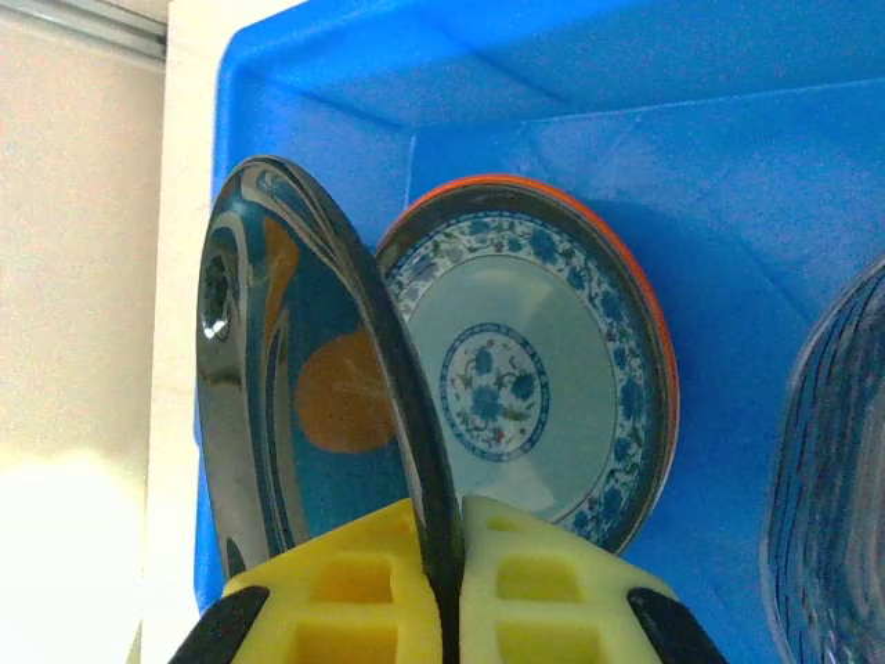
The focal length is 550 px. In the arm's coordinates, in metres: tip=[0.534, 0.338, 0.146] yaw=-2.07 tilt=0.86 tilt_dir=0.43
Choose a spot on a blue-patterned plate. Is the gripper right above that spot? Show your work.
Blue-patterned plate: pixel (530, 310)
Going straight down, the gripper lands at: (651, 450)
Gap right in the image ≈ -0.047 m
Gap up in the image ≈ 0.043 m
Image right, in the arm's axes = (cos(yaw), sin(yaw)) = (cos(-2.07), sin(-2.07)) = (-0.479, -0.878)
Image up, in the arm's axes = (-sin(yaw), cos(yaw)) = (0.878, -0.479)
Move = gap right × image right + gap up × image up = -0.047 × (-0.479, -0.878) + 0.043 × (0.878, -0.479) = (0.060, 0.021) m
Target = tip + move = (0.534, 0.338) + (0.060, 0.021) = (0.594, 0.359) m
Length of the move = √(0.060² + 0.021²) = 0.064 m
Lined up (within 0.02 m)? 0.064 ≥ 0.02, so no
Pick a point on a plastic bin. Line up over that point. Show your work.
Plastic bin: pixel (716, 127)
Going straight down, the gripper lands at: (651, 450)
Gap right in the image ≈ 0.010 m
Gap up in the image ≈ 0.099 m
Image right, in the arm's axes = (cos(yaw), sin(yaw)) = (cos(-2.07), sin(-2.07)) = (-0.479, -0.878)
Image up, in the arm's axes = (-sin(yaw), cos(yaw)) = (0.878, -0.479)
Move = gap right × image right + gap up × image up = 0.010 × (-0.479, -0.878) + 0.099 × (0.878, -0.479) = (0.082, -0.056) m
Target = tip + move = (0.534, 0.338) + (0.082, -0.056) = (0.616, 0.282) m
Length of the move = √(0.082² + (-0.056)²) = 0.099 m
Already lined up (within 0.02 m)? 0.099 ≥ 0.02, so no
